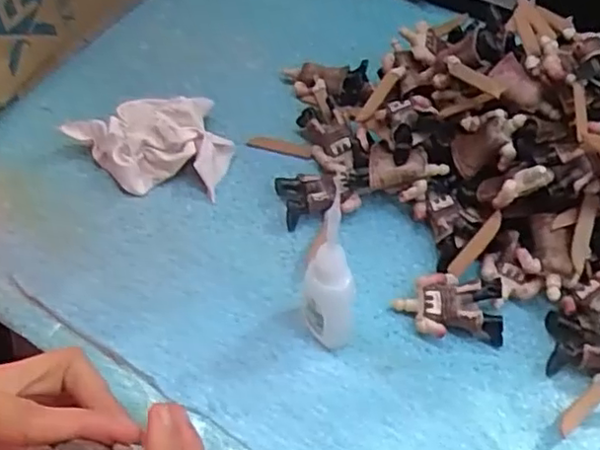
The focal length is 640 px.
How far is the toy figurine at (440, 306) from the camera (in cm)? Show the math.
Edge pixels: (391, 304), (503, 320)
Physical size ≈ 6.4 cm
Size in pixels = √((503 − 391)² + (320 − 304)²) = 113 px
Depth = focal length × physical size ÷ size in pixels = 640 × 6.4 ÷ 113 = 36.2 cm
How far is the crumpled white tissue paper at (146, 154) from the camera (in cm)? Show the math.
Edge pixels: (60, 130), (233, 142)
Physical size ≈ 11.5 cm
Size in pixels = √((233 − 60)² + (142 − 130)²) = 173 px
Depth = focal length × physical size ÷ size in pixels = 640 × 11.5 ÷ 173 = 42.5 cm
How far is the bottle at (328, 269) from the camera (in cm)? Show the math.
Edge pixels: (337, 190), (336, 349)
Physical size ≈ 8.1 cm
Size in pixels = √((337 − 336)² + (349 − 190)²) = 159 px
Depth = focal length × physical size ÷ size in pixels = 640 × 8.1 ÷ 159 = 32.6 cm
